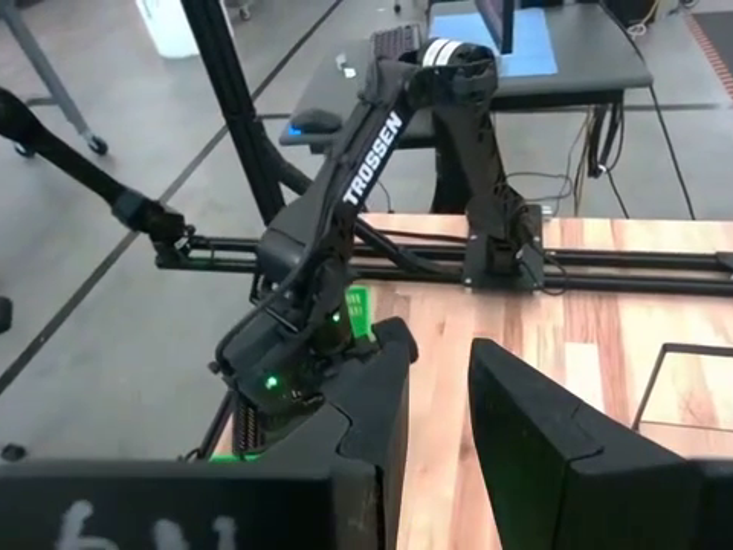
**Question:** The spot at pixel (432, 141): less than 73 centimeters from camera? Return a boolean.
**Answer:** false

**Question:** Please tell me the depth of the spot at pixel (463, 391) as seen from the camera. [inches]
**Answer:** 26.5 inches

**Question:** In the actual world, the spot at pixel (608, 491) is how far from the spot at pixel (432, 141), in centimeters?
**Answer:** 111.8 centimeters

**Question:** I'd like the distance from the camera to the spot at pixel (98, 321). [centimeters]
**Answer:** 221.8 centimeters

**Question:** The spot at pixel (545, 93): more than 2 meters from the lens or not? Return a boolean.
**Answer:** false

